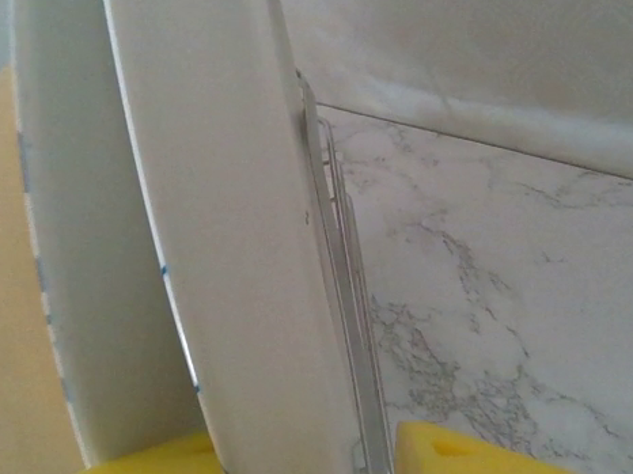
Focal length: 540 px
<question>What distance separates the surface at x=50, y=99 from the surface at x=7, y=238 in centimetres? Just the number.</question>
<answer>8.1</answer>
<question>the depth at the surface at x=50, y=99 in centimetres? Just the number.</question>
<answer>6.3</answer>
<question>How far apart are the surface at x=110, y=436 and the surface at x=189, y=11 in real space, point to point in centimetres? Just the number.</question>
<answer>5.6</answer>
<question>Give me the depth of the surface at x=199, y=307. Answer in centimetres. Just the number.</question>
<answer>6.1</answer>
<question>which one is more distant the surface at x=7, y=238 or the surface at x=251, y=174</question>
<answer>surface at x=7, y=238</answer>
